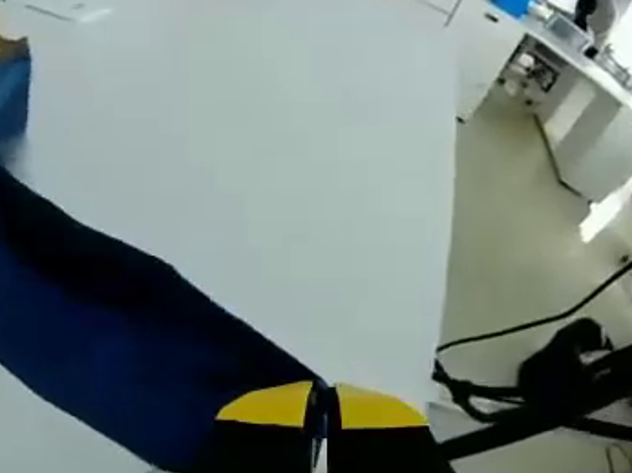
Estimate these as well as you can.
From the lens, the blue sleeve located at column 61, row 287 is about 16.3 cm away.
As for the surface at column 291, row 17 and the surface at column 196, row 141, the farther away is the surface at column 291, row 17.
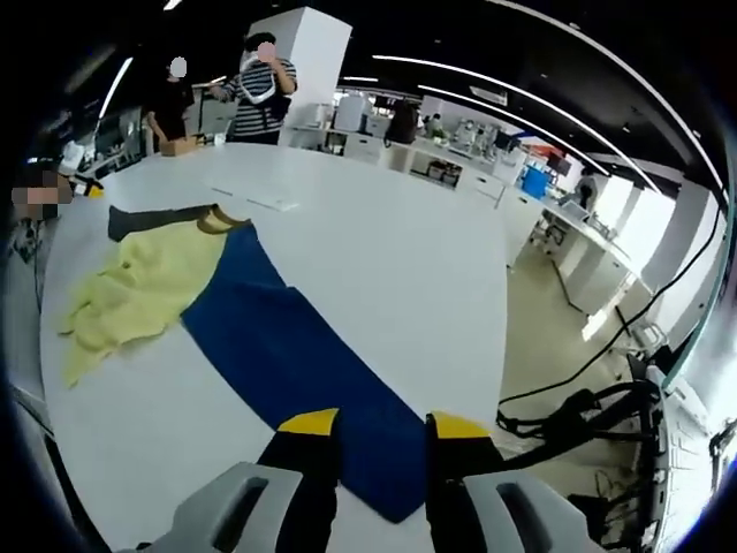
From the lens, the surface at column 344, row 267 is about 33.8 cm away.
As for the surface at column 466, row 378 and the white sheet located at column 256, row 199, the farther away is the white sheet located at column 256, row 199.
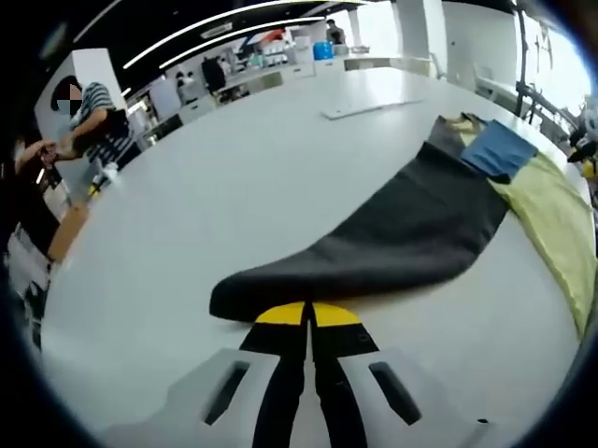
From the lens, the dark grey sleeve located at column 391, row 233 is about 15.9 cm away.
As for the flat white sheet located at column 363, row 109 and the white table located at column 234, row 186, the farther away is the flat white sheet.
